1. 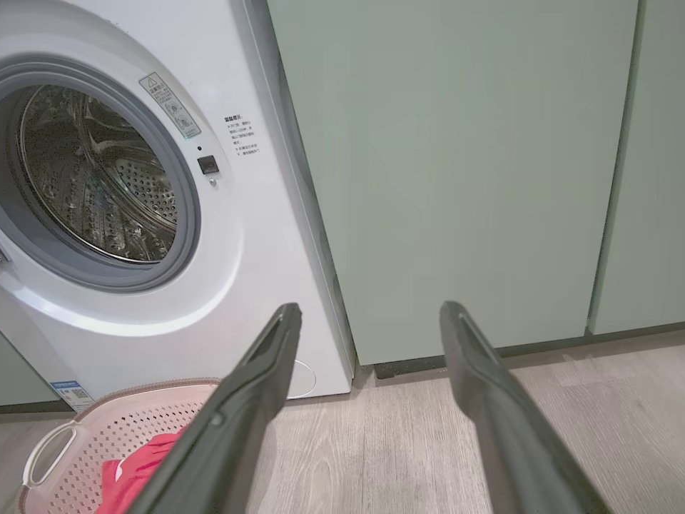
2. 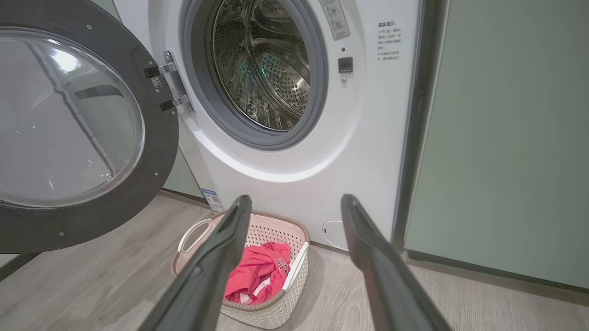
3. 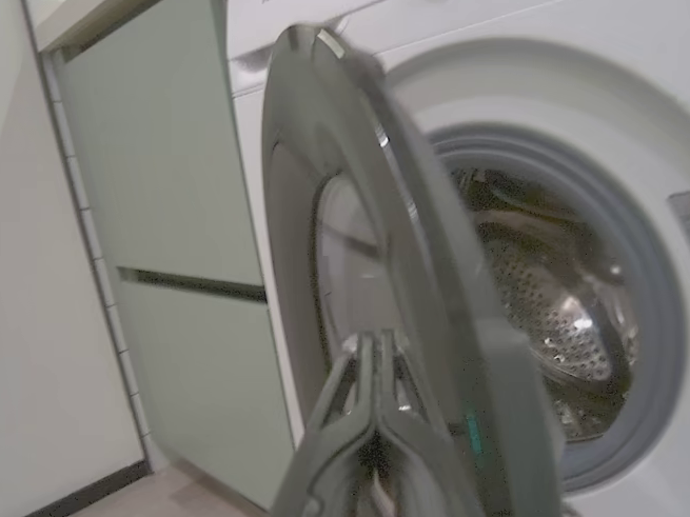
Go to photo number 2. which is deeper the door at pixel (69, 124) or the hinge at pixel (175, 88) The hinge.
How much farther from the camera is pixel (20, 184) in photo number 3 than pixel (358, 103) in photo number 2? 68.9 cm.
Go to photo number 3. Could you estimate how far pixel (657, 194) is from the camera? Roughly 34.9 cm.
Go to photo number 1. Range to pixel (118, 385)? Roughly 72.1 cm.
